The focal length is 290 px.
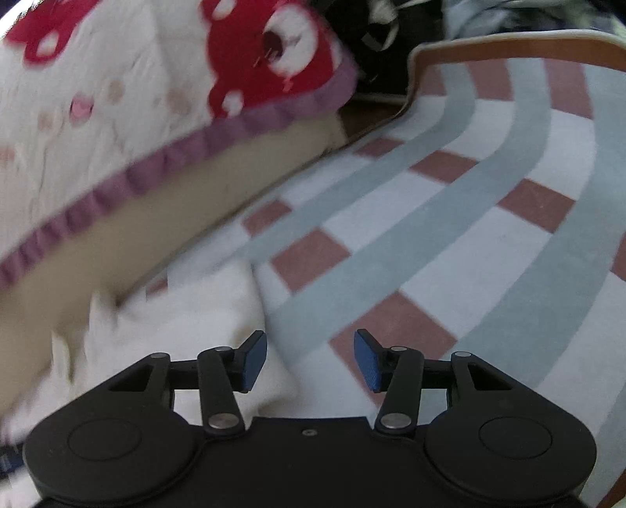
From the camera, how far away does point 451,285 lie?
0.651 feet

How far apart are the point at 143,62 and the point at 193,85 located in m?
0.083

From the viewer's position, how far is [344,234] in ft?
0.956

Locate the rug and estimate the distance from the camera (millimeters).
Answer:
(430, 218), 257 millimeters

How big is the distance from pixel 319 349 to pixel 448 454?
0.555ft

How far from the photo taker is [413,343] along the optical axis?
0.592ft

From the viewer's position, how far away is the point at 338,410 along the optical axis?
0.169 metres

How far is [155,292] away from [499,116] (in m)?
0.547

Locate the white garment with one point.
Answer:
[204, 312]

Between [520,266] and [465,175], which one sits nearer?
[520,266]

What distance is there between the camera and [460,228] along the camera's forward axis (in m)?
0.231

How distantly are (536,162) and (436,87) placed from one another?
0.777ft

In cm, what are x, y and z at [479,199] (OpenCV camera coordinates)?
(16.7, -6.8, 24.5)

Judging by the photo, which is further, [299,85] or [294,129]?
[294,129]

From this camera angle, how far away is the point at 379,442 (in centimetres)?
4.9

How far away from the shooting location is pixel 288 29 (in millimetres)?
302

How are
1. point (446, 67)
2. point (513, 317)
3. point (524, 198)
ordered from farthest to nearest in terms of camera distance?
point (446, 67) → point (524, 198) → point (513, 317)

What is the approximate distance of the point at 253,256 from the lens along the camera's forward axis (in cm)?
33.0

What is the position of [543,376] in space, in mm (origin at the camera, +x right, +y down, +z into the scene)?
(140, 64, 121)
